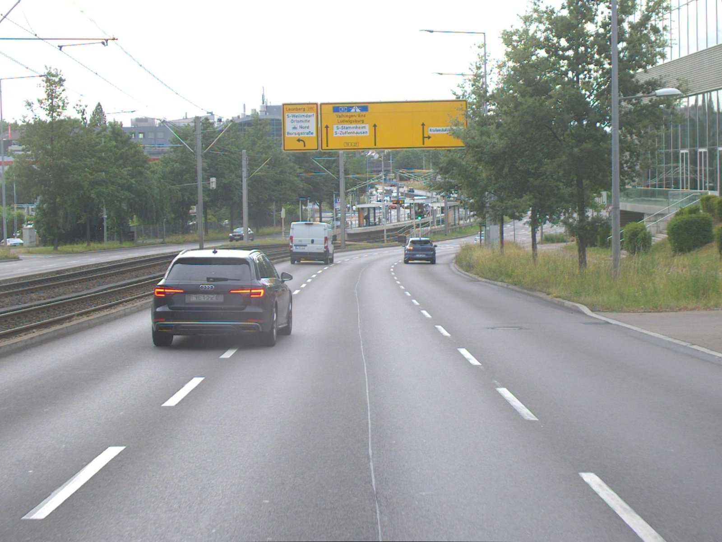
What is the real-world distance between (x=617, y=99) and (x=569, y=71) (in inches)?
163

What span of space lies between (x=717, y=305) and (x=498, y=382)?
575 inches

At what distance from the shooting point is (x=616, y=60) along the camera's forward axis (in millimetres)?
43271

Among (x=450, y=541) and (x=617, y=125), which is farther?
(x=617, y=125)

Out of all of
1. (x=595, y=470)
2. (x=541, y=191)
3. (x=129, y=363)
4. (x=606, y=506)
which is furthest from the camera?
(x=541, y=191)

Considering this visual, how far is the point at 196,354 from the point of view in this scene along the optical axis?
824 inches

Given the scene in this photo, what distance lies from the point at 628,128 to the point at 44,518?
30625 millimetres

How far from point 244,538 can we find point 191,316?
13.2 metres

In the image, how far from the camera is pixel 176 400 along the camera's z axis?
1485 cm

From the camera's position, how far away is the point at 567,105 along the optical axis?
4146 cm

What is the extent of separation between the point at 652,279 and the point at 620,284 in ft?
9.62

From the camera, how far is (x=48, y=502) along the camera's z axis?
9.12 metres

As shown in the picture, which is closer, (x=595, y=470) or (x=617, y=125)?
(x=595, y=470)

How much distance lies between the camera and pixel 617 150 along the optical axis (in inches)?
1637

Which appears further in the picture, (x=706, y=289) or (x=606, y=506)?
(x=706, y=289)

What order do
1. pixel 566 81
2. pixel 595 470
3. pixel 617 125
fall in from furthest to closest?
1. pixel 566 81
2. pixel 617 125
3. pixel 595 470

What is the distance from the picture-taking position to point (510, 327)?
89.7 ft

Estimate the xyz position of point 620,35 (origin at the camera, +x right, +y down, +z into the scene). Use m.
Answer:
(7.14, -6.43, 42.46)

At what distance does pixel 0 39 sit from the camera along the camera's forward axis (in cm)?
3319

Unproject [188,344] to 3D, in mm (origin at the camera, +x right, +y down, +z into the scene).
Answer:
(-2535, 1072, 22777)

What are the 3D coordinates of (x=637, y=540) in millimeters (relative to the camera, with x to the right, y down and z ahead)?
(1439, 1393, 8044)

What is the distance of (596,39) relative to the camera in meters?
41.6

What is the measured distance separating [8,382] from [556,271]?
30880 millimetres
